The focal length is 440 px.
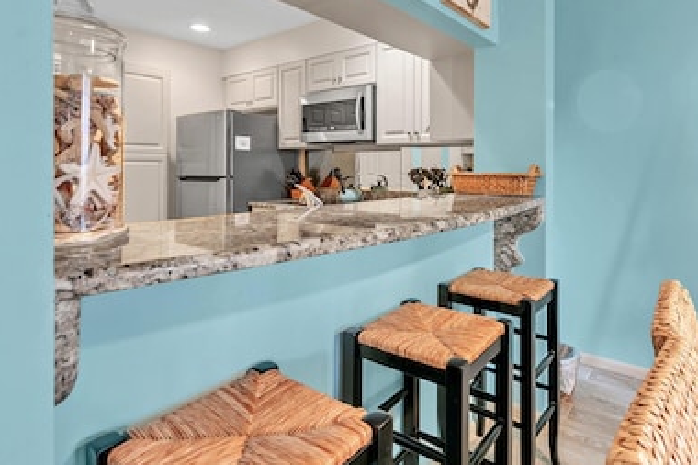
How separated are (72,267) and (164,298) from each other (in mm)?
285

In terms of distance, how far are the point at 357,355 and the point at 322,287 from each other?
0.70 feet

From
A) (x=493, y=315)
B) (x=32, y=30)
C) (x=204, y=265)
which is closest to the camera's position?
(x=32, y=30)

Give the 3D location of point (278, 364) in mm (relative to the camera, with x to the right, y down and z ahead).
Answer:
(-169, 322, 1137)

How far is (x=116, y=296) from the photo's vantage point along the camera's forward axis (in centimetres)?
82

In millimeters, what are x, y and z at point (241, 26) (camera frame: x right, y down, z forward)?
(-954, -1874, 3893)

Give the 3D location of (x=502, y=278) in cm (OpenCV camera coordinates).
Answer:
(62, 17, 173)

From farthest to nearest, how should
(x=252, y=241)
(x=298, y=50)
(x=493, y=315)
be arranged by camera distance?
(x=298, y=50)
(x=493, y=315)
(x=252, y=241)

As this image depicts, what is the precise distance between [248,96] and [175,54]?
2.70ft

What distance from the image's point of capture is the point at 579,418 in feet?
7.55

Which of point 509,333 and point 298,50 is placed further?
point 298,50

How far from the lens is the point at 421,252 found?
63.6 inches

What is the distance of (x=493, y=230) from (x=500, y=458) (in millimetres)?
1038

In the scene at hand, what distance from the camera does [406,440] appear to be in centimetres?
124

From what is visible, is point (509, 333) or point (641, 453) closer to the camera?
point (641, 453)

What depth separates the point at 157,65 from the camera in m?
4.26

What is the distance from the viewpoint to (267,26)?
3876mm

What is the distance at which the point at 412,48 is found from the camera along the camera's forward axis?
233 centimetres

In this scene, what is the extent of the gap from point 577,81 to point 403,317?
237 cm

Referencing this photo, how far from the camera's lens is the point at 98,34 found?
2.48ft

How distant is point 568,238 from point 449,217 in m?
2.16

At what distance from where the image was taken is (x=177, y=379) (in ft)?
3.07

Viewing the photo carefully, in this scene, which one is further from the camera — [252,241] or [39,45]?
[252,241]
